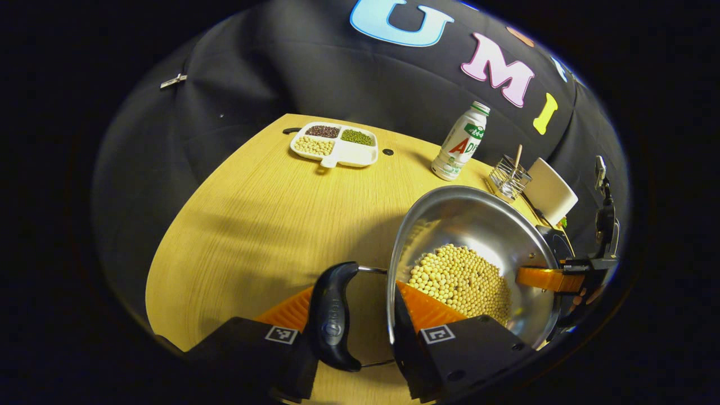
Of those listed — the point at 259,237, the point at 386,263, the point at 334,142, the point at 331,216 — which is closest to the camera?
the point at 259,237

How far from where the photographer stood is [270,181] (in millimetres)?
223

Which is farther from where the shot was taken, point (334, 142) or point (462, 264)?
point (334, 142)

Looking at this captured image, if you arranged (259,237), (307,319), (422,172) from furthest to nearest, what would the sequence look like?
(422,172), (259,237), (307,319)

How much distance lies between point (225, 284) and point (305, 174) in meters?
0.198

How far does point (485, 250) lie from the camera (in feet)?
0.706

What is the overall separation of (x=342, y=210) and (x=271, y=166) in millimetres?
137

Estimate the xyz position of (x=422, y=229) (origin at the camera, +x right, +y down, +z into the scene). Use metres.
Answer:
(0.069, 0.029, 0.187)

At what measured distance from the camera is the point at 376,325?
12.9 centimetres

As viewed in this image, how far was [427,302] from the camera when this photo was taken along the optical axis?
3.70 inches

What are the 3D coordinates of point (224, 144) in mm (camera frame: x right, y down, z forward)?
(-449, -233, 438)

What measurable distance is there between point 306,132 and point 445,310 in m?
0.372

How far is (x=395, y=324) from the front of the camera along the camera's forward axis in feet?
0.252

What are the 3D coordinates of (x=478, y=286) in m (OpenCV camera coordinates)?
(0.153, 0.117, 0.173)

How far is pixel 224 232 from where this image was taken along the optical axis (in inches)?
5.98

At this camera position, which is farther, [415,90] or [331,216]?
[415,90]

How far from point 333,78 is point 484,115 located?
15.88 inches

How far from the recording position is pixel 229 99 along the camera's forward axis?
0.337m

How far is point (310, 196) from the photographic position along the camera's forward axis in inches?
8.85

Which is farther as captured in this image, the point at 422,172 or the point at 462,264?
the point at 422,172

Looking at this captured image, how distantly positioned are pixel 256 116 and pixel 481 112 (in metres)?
0.581

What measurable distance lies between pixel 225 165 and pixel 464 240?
38.2cm

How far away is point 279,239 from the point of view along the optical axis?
16.9 cm
